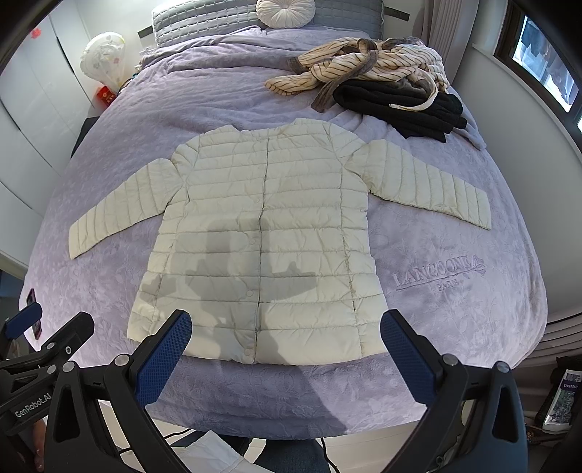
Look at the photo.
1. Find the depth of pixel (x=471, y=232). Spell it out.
three hundred eighty-nine millimetres
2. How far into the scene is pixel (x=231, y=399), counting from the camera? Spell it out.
two hundred seventy-six millimetres
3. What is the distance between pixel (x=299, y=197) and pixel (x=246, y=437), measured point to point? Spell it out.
four hundred fifty-five millimetres
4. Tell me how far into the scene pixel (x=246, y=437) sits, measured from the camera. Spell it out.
two hundred eighty-one millimetres
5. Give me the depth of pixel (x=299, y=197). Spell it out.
four hundred ten millimetres
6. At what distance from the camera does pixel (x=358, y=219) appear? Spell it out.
three hundred eighty-nine millimetres
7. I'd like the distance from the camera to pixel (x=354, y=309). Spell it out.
three hundred twenty-one millimetres
